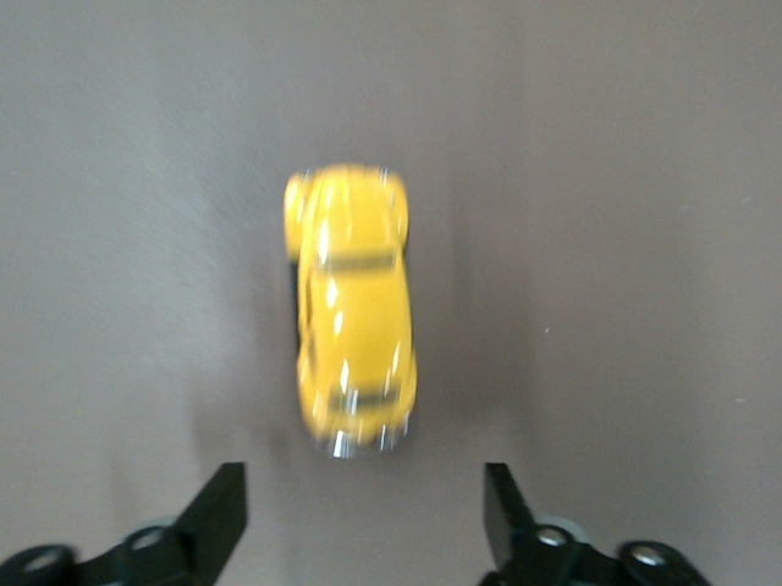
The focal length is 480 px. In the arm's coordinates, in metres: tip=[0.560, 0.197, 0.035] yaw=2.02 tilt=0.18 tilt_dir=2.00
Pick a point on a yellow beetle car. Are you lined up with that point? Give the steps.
Yellow beetle car: pixel (346, 210)
Spot straight below the gripper: (355, 438)
Offset right in the picture ~ -0.004 m
Offset up in the picture ~ 0.092 m
Picture right, in the arm's axes = (cos(yaw), sin(yaw)) = (cos(2.02), sin(2.02)) = (-0.434, 0.901)
Picture up, in the arm's axes = (-sin(yaw), cos(yaw)) = (-0.901, -0.434)
Move = offset right * picture right + offset up * picture up = -0.004 * (-0.434, 0.901) + 0.092 * (-0.901, -0.434) = (-0.081, -0.044) m
New position = tip + move = (0.560, 0.197) + (-0.081, -0.044) = (0.479, 0.153) m
Length of the move = sqrt((-0.081)**2 + (-0.044)**2) = 0.092 m
Lined up (within 0.02 m)? 0.092 >= 0.02, so no
